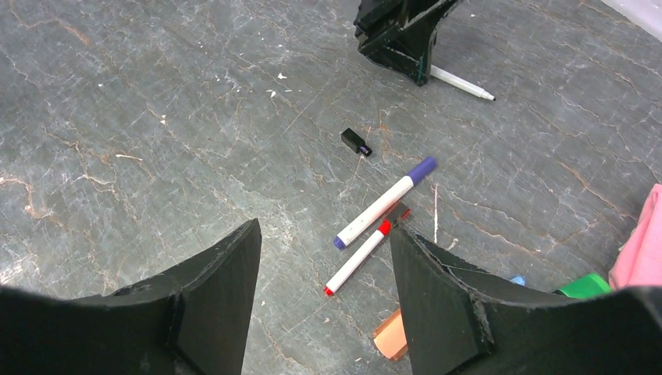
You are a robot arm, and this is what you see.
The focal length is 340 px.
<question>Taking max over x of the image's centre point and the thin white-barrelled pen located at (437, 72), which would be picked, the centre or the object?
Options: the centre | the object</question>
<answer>the object</answer>
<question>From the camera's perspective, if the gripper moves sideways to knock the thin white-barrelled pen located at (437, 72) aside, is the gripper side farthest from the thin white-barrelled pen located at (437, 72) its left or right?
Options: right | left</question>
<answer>left</answer>
